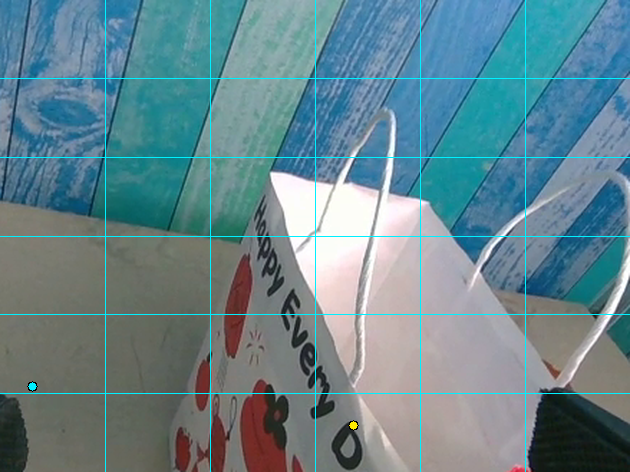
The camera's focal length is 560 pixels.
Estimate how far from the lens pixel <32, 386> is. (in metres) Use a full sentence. From the lens, pixel <32, 386> is about 0.435 m away.
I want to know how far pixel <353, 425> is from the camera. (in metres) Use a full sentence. The camera sees pixel <353, 425> at a depth of 0.211 m.
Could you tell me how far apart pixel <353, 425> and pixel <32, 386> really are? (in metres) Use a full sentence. distance from pixel <353, 425> to pixel <32, 386> is roughly 0.334 m
